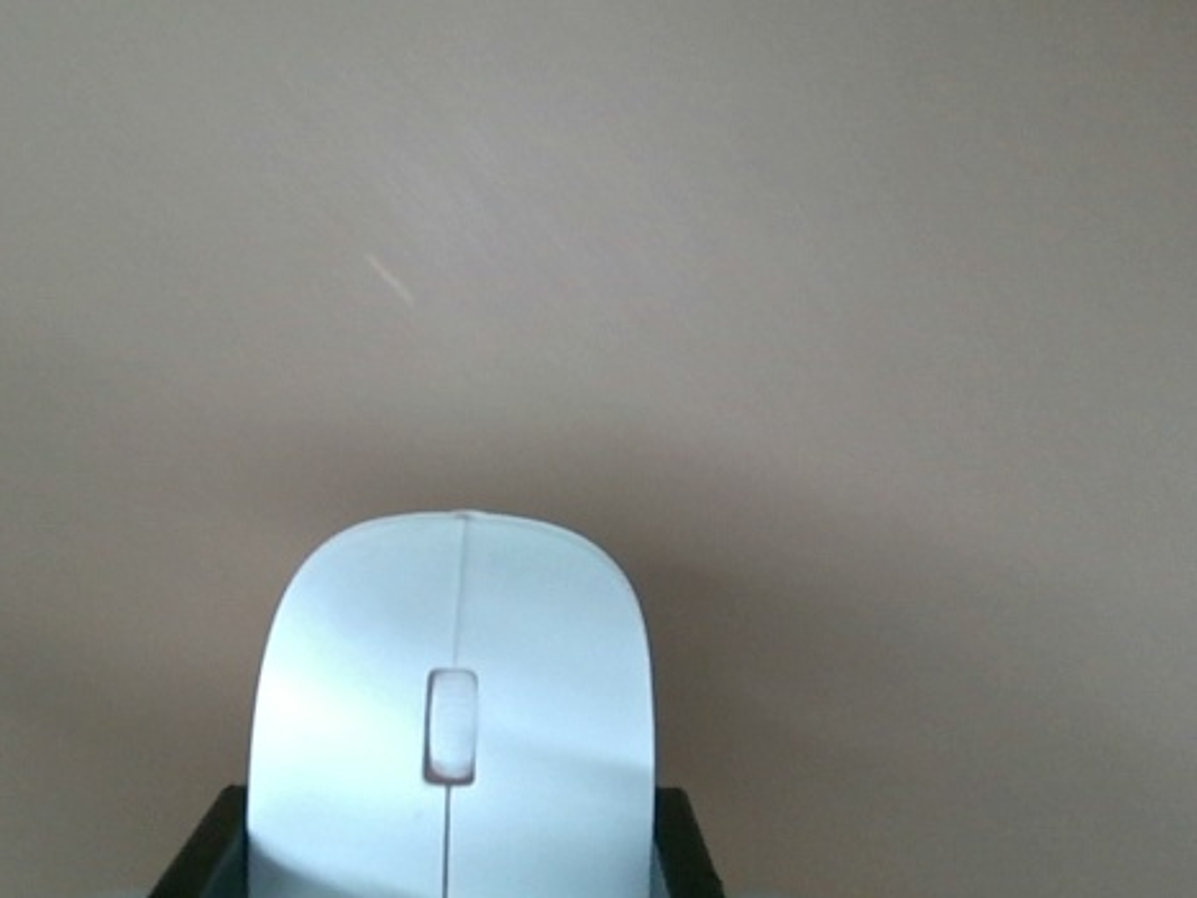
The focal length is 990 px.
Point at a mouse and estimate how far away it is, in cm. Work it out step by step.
Pixel: (451, 807)
Endpoints: (249, 787), (653, 787)
Size in the image = 653 - 249 = 404 px
Actual size ≈ 5.7 cm
Depth = focal length · actual size / size in the image = 990 · 5.7 / 404 = 14.0 cm
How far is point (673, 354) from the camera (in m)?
0.284
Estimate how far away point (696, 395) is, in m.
0.285
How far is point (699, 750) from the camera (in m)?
0.297
